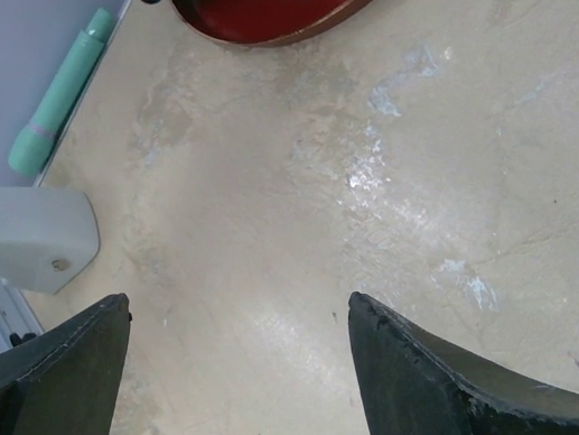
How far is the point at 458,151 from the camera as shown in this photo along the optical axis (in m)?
0.35

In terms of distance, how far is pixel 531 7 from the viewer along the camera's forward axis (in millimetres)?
343

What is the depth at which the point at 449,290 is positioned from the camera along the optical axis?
33.9 cm

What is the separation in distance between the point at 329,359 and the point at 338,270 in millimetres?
68

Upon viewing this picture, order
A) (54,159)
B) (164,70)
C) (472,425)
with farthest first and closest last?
(54,159)
(164,70)
(472,425)

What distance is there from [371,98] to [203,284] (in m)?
0.22

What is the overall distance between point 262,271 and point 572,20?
27.6cm

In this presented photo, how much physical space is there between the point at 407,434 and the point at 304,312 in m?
0.29

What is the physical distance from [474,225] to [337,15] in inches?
7.70

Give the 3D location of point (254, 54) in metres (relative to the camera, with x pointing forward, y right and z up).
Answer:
(0.456, -0.033, 0.150)

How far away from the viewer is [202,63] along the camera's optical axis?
488 mm

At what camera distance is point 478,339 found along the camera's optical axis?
0.33 metres

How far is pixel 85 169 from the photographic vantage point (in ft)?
1.84

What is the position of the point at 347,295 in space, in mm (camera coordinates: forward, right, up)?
(374, 43, -60)

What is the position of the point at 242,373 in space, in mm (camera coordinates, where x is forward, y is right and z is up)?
(410, -41, -134)

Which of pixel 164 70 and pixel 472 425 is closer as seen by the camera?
pixel 472 425

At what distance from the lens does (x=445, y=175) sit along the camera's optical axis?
353mm

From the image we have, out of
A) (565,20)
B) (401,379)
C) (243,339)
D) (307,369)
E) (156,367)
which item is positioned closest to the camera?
(401,379)

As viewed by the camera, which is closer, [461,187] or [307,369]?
[461,187]

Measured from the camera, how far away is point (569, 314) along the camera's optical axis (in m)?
0.30

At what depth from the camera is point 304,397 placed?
379 mm

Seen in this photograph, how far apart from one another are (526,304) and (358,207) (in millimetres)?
131

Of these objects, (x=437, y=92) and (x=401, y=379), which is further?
(x=437, y=92)
